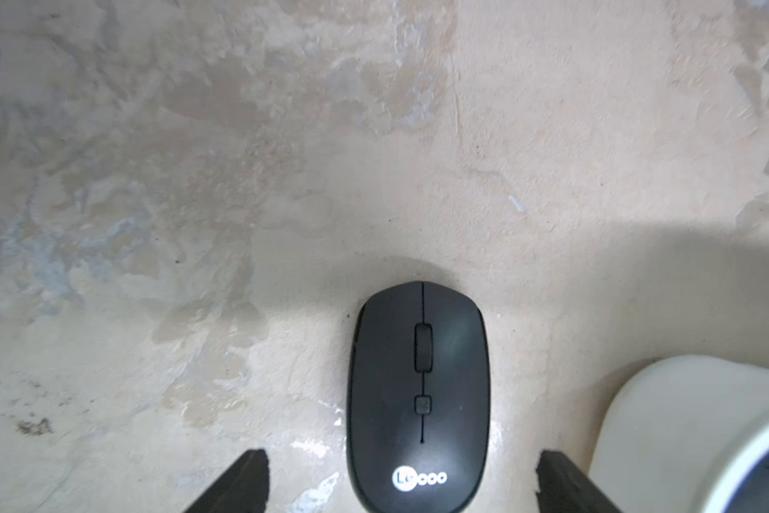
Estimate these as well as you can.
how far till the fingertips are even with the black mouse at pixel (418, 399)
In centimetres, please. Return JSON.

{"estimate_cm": 3.1}

